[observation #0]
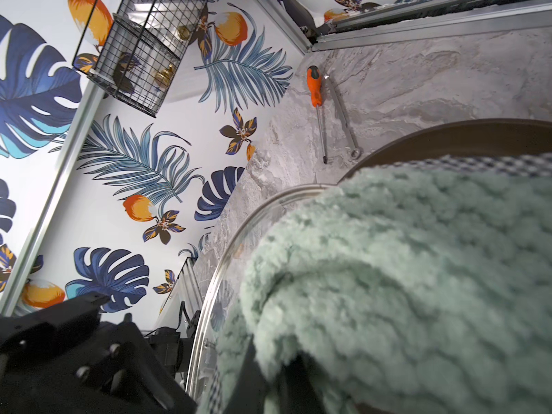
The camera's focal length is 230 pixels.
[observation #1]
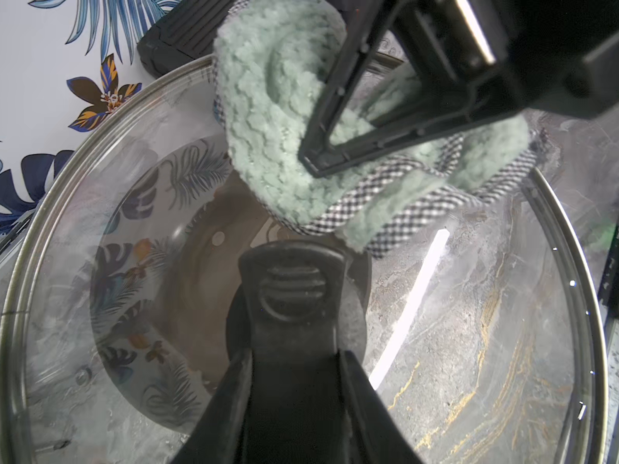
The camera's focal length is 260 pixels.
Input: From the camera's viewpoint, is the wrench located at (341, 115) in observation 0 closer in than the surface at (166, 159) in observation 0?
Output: Yes.
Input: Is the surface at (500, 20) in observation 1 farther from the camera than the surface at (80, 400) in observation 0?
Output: No.
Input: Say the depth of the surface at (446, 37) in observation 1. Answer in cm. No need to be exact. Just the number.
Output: 9
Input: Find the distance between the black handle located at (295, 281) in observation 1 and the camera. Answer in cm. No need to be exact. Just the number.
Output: 9
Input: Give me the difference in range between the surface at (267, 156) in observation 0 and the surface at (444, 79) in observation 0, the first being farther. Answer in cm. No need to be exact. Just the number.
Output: 28
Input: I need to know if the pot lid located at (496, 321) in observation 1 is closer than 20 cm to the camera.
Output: No.
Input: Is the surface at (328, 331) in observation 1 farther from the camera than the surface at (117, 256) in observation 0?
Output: No.
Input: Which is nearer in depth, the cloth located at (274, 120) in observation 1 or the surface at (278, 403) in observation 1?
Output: surface at (278, 403) in observation 1
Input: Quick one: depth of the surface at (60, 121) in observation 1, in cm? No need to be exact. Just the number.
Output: 39
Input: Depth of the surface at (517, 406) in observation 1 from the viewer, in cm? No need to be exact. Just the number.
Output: 31
